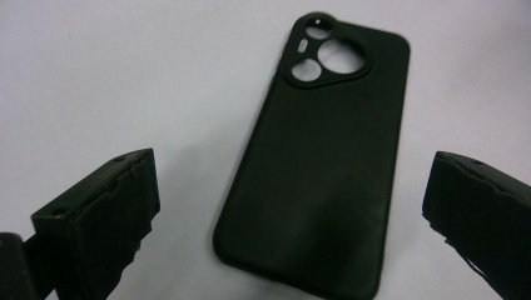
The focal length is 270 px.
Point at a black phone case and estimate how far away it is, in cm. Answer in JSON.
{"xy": [301, 228], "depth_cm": 12.5}
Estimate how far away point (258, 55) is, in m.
0.179
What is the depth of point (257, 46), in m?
0.182
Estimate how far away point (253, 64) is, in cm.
17.6
